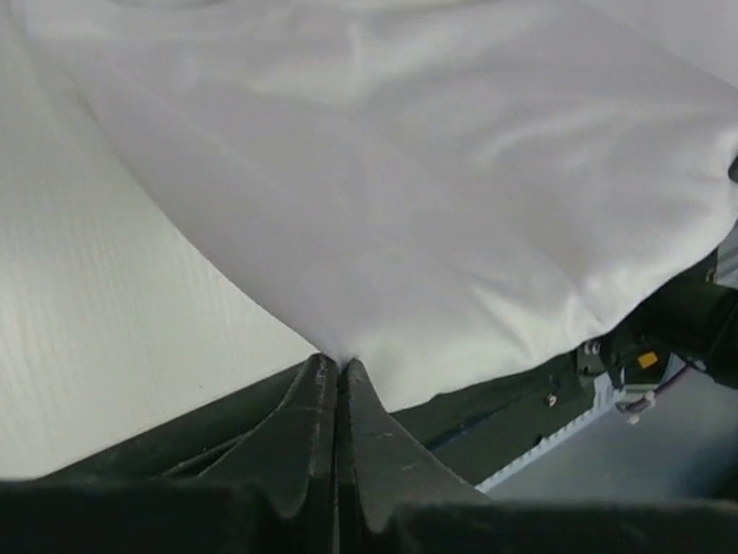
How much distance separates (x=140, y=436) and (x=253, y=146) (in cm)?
16.6

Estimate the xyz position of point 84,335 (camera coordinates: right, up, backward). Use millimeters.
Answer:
(-127, -26, -268)

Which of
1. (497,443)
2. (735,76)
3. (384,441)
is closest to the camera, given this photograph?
(384,441)

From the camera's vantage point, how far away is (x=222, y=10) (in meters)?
0.251

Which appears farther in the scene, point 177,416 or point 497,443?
point 497,443

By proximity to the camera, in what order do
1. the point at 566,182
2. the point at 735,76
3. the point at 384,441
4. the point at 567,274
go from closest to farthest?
the point at 384,441 < the point at 567,274 < the point at 566,182 < the point at 735,76

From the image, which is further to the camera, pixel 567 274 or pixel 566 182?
pixel 566 182

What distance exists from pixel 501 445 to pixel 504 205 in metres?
0.286

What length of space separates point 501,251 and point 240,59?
12.4 centimetres

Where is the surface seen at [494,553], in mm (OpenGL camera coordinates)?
(6, -14, -31)

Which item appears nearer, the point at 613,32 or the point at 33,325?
the point at 33,325

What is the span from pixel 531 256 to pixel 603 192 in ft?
0.147

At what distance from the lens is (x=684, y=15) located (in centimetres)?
47.8

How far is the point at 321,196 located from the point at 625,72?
149 millimetres

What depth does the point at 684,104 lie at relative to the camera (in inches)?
9.94

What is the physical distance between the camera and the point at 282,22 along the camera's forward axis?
10.05 inches

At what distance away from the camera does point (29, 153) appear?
23.8 cm

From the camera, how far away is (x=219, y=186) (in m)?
0.202

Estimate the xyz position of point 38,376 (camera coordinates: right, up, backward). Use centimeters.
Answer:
(-14.4, -4.3, -26.0)

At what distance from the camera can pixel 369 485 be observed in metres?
0.075

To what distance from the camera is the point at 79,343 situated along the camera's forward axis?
10.54 inches

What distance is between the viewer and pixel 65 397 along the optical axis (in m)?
0.270
